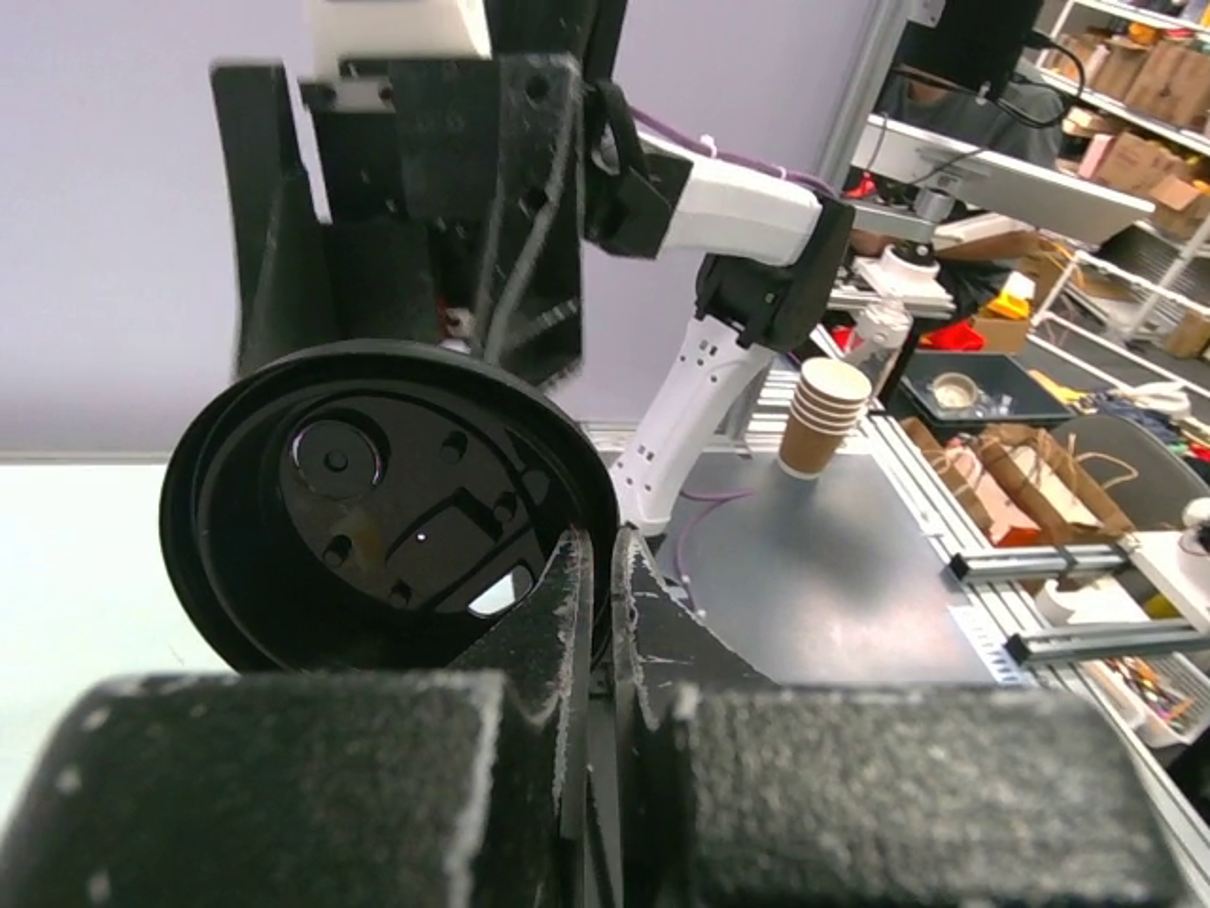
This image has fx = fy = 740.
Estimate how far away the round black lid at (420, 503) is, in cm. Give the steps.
True size: about 9.1 cm
Edge pixels: (161, 507), (614, 501)
Apparent size = sqrt((614 - 161)^2 + (507 - 501)^2) = 453 px
Distance from the camera = focal length * true size / apparent size = 740 * 9.1 / 453 = 14.9 cm
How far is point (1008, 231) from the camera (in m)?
1.83
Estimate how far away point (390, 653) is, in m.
0.18
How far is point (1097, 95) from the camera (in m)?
3.76
